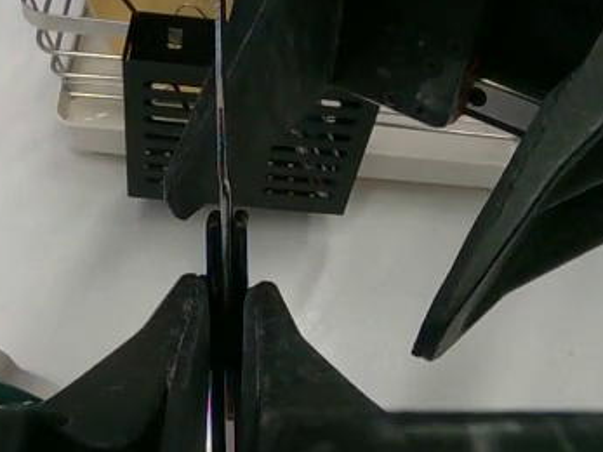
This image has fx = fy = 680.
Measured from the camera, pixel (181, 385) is 0.086 m away.
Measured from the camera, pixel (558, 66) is 0.186 m away.
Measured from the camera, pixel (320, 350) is 0.469 m away.
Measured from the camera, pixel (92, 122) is 0.498 m away.
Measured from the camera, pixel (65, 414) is 0.074 m away.
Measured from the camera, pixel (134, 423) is 0.070 m away.
